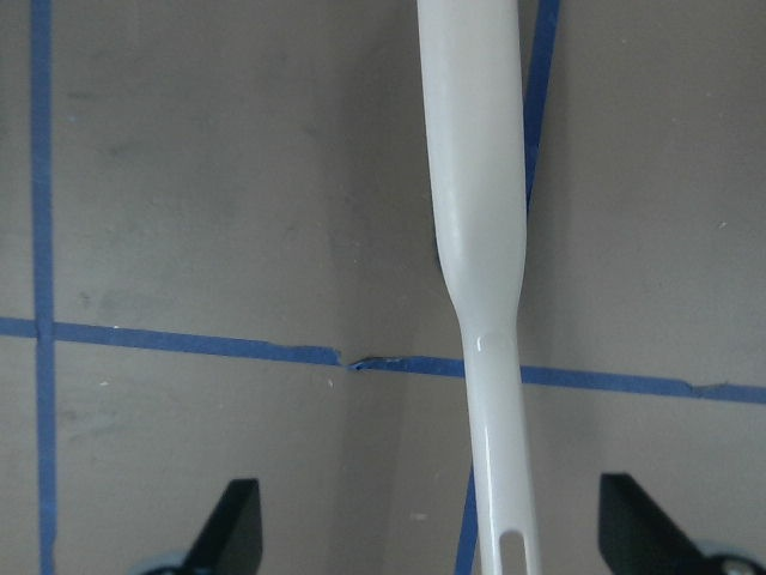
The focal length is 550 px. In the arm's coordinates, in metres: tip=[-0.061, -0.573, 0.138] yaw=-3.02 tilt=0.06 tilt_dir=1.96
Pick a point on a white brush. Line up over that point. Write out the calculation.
White brush: pixel (469, 36)
Spot straight below the gripper: (404, 357)
Offset right in the picture ≈ 0.024 m
Offset up in the picture ≈ 0.145 m
Picture right, in the arm's axes = (cos(yaw), sin(yaw)) = (cos(-3.02), sin(-3.02)) = (-0.993, -0.121)
Picture up, in the arm's axes = (-sin(yaw), cos(yaw)) = (0.121, -0.993)
Move = offset right × picture right + offset up × picture up = 0.024 × (-0.993, -0.121) + 0.145 × (0.121, -0.993) = (-0.006, -0.147) m
Goal = tip + move = (-0.061, -0.573) + (-0.006, -0.147) = (-0.067, -0.720) m
Length of the move = √((-0.006)² + (-0.147)²) = 0.147 m
Lined up before moving (within 0.02 m)? 0.147 ≥ 0.02, so no
